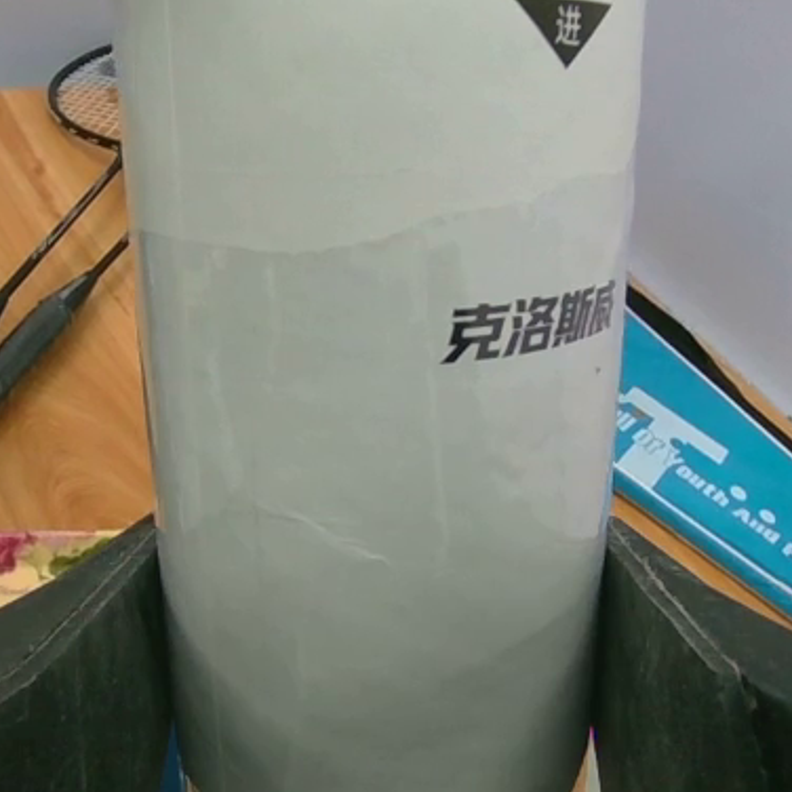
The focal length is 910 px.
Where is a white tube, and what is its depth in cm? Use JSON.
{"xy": [384, 76], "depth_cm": 8.0}
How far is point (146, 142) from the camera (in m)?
0.090
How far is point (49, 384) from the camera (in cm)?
52.0
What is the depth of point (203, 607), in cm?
10.5
